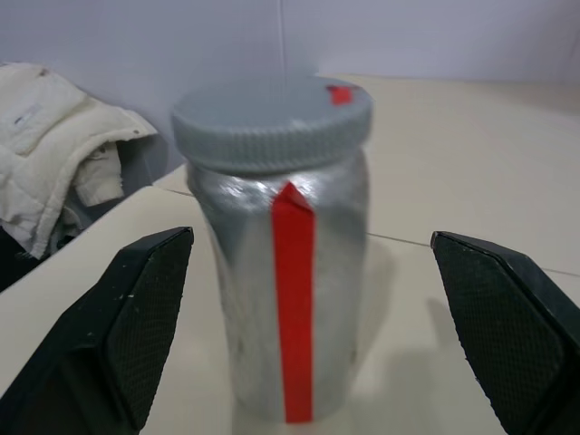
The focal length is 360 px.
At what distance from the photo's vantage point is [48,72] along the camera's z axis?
2.562ft

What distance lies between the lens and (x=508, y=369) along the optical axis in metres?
0.068

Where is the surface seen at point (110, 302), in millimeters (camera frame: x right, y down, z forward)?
(-32, 15, 63)

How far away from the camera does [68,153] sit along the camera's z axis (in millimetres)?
711

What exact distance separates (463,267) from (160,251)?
0.071m

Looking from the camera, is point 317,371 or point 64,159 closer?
point 317,371

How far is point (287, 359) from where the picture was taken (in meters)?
0.110

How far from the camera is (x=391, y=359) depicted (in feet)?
0.435

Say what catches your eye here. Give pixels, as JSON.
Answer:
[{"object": "jar", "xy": [278, 264]}]

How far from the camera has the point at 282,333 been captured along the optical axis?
10.5 centimetres

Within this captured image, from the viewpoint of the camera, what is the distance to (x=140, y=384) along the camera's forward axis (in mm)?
68

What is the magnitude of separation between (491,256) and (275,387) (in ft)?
0.252

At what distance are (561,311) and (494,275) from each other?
0.014 meters

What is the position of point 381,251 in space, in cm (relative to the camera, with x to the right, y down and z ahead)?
(4.7, 1.7, 18.3)

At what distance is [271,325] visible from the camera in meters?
0.103

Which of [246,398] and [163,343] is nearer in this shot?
[163,343]

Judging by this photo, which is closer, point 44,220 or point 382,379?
point 382,379

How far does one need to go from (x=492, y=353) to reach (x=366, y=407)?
59 mm
